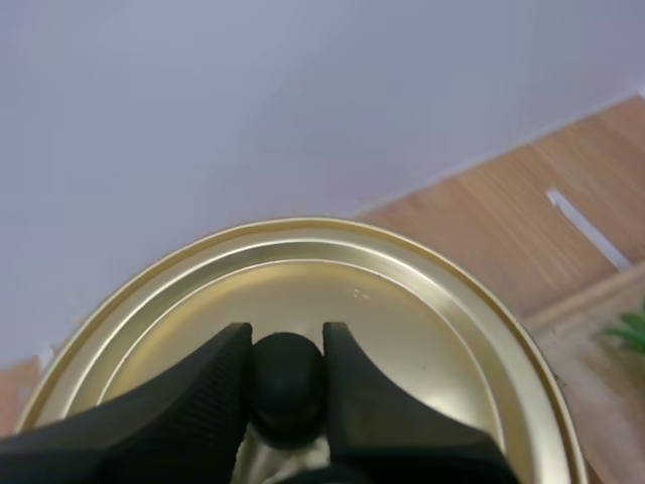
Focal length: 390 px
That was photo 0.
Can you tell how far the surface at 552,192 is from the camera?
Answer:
Looks like 14.0 in.
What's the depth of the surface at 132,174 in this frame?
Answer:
I'd estimate 8.4 in.
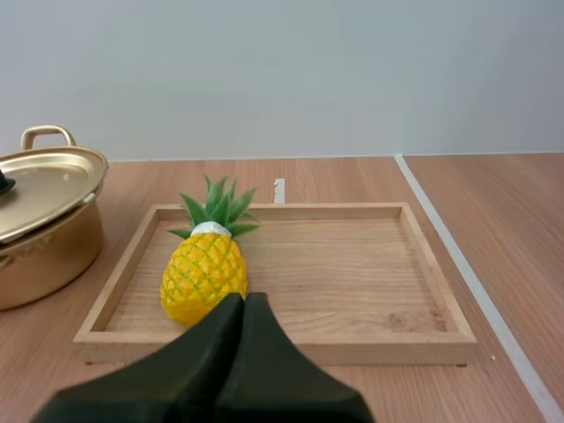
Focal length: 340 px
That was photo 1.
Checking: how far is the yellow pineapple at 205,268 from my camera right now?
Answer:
8.6 in, roughly.
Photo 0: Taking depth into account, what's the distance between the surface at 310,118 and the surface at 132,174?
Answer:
Straight line: 4.2 in.
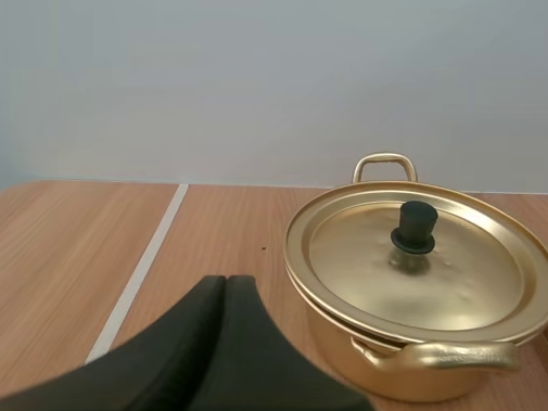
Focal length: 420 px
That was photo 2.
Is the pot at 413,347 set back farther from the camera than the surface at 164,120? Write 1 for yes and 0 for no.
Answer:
0
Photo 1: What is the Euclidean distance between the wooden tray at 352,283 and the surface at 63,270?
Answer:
9.5 in or so.
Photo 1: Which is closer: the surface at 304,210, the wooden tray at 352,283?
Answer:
The wooden tray at 352,283 is closest.
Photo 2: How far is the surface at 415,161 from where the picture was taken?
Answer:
Approximately 18.4 in.
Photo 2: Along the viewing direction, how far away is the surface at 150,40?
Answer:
Estimated at 16.2 in.
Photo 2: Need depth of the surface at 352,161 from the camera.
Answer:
18.6 in, roughly.
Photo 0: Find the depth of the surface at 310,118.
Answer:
Close to 9.4 in.
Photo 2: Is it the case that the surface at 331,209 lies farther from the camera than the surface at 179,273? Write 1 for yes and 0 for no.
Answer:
0
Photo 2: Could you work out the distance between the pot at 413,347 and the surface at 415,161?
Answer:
Just about 12.1 in.
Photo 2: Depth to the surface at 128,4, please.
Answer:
Roughly 15.5 in.
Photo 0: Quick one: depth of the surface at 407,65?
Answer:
9.3 in, roughly.
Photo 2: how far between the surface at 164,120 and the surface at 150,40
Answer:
About 3.4 in.
